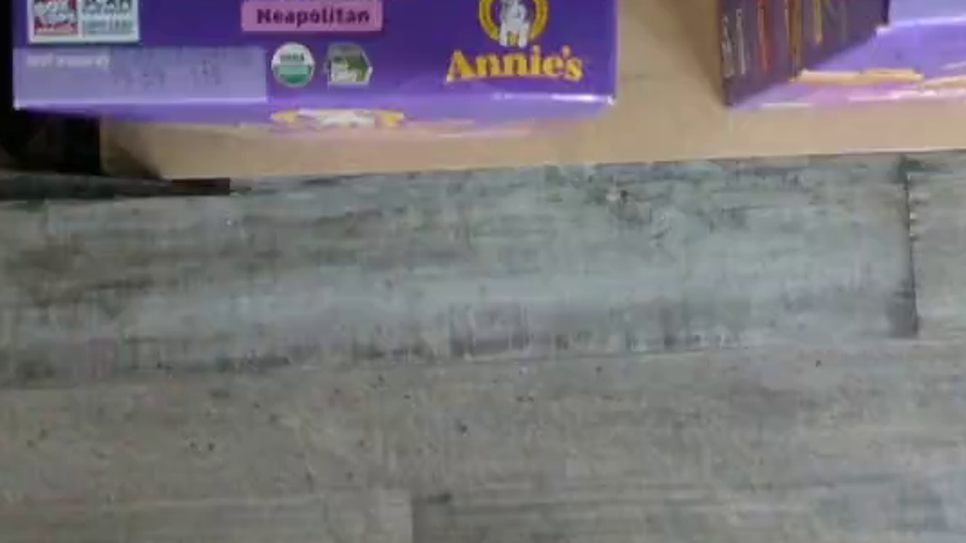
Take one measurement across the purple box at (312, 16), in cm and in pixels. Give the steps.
Actual size ≈ 13.4 cm
Opposite edges: (16, 14), (616, 20)
Size in pixels = sqrt((616 - 16)^2 + (20 - 14)^2) = 600 px
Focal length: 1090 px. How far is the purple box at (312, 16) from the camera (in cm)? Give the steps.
Depth = focal length * actual size / size in pixels = 1090 * 13.4 / 600 = 24.3 cm
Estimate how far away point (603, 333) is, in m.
0.513
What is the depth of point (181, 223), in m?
0.521
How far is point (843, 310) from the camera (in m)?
0.512
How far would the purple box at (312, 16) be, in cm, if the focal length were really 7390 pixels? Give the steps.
Depth = focal length * actual size / size in pixels = 7390 * 13.4 / 600 = 165.0 cm
